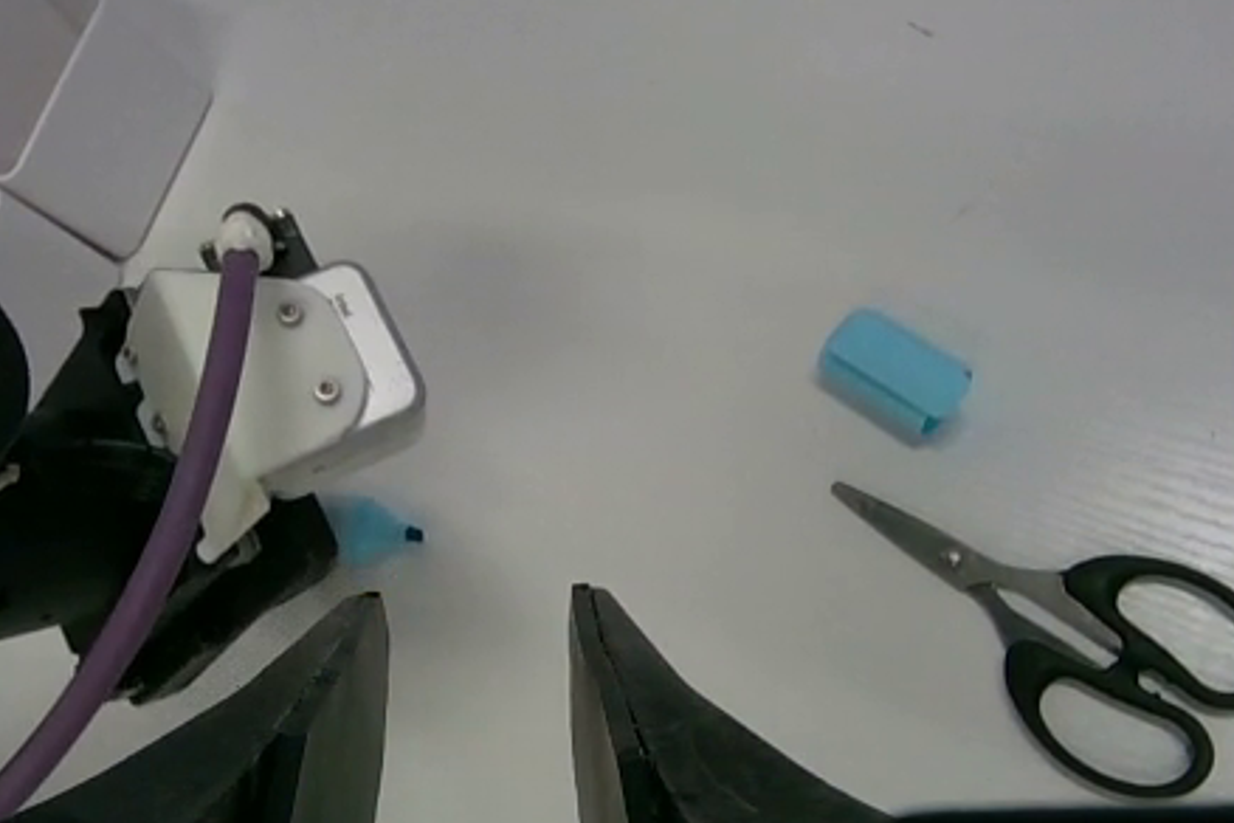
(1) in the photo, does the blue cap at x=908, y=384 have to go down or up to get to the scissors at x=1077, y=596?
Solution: down
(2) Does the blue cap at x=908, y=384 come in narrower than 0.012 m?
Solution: no
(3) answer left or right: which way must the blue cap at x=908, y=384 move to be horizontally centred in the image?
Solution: left
